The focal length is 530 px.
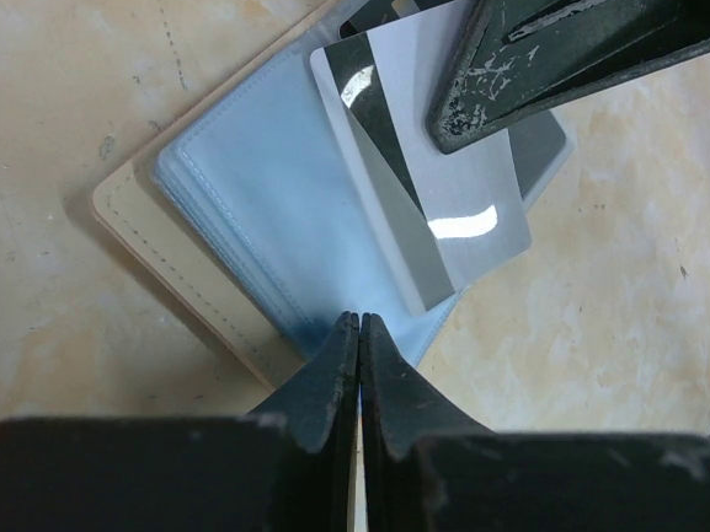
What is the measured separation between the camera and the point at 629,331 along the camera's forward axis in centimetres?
24.3

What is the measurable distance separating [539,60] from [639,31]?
0.088ft

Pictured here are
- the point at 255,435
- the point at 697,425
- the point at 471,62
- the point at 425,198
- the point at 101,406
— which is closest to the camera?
the point at 255,435

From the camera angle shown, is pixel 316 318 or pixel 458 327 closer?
pixel 316 318

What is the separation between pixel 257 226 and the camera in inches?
5.37

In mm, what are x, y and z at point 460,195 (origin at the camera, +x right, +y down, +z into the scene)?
(34, -23, 170)

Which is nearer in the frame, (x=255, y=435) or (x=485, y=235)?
(x=255, y=435)

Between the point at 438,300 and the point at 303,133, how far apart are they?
0.068 m

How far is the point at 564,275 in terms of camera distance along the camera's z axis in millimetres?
220

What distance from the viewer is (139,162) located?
0.416 ft

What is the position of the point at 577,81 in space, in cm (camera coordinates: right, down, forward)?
(6.2, -5.2, 14.7)

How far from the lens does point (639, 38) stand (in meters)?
0.141

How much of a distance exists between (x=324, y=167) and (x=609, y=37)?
0.086 meters

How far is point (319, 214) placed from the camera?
0.149m

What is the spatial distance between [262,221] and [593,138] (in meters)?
0.174

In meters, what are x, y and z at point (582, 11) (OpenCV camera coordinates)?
(0.060, -0.067, 0.138)

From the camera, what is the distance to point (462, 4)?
0.148m

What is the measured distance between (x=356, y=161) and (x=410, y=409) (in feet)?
0.294

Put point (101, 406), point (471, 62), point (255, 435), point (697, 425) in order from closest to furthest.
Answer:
1. point (255, 435)
2. point (101, 406)
3. point (471, 62)
4. point (697, 425)

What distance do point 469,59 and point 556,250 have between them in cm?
10.4

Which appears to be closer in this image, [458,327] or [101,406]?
[101,406]

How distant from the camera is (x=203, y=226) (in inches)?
5.20

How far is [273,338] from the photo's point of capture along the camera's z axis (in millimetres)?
141
